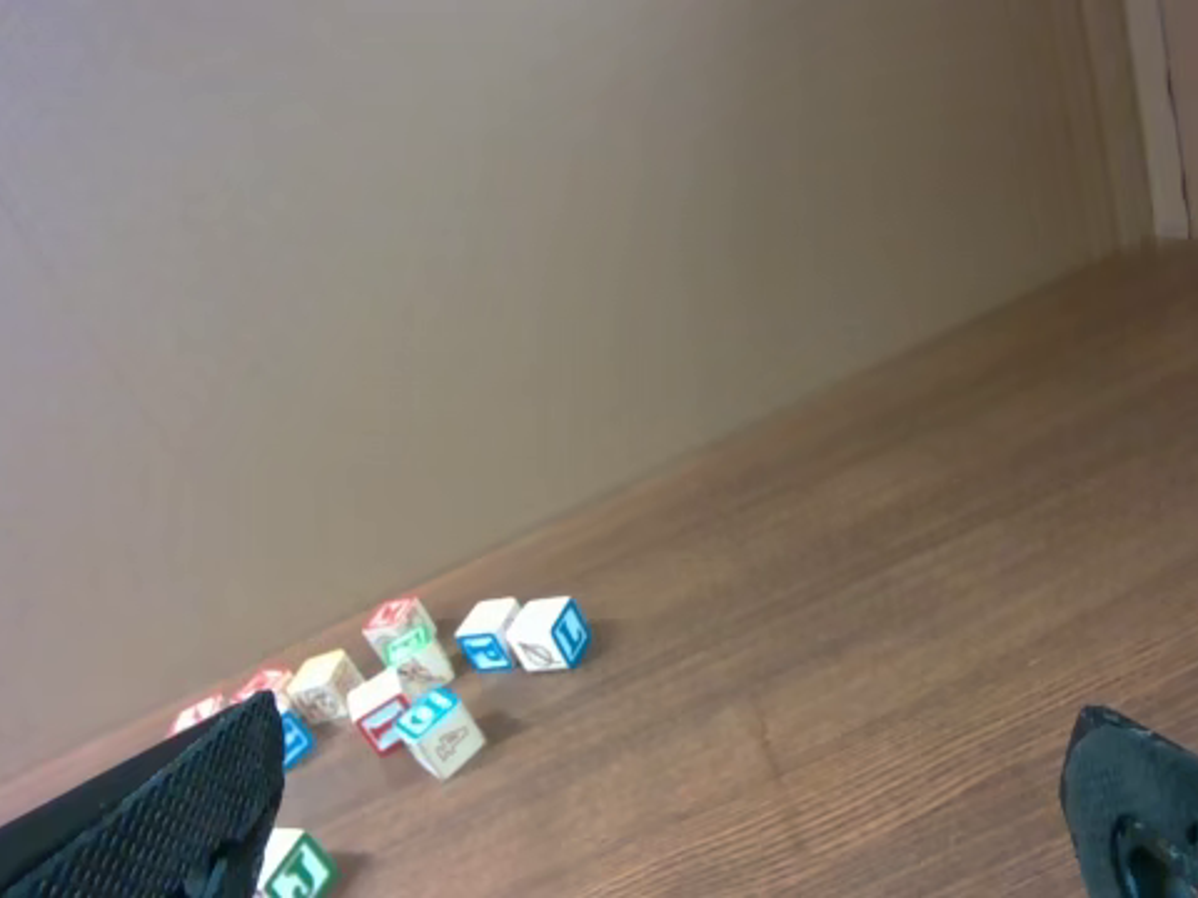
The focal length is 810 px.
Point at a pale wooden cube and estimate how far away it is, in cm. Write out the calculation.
Position in the image: (328, 674)
Opposite edges: (307, 660), (346, 715)
Apparent size = √((346 - 307)² + (715 - 660)²) = 67 px
True size ≈ 4.3 cm
Distance = focal length × true size / apparent size = 810 × 4.3 / 67 = 52.0 cm
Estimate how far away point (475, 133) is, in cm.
54.7
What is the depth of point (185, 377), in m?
0.557
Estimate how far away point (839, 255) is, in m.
0.631
